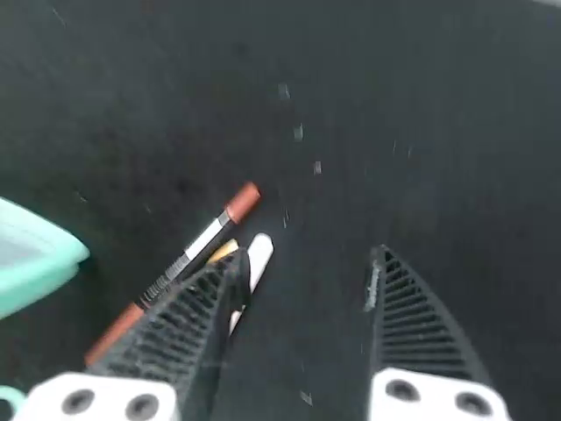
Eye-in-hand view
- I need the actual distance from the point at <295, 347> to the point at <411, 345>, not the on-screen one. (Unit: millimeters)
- ~167 millimeters
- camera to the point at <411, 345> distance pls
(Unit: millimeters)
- 88 millimeters, roughly.
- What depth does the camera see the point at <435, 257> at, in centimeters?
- 26.7 centimeters from the camera.
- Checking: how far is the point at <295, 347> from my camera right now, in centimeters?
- 24.4 centimeters from the camera.
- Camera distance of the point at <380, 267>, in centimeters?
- 11.5 centimeters, roughly.
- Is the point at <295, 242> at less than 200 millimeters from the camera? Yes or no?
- No
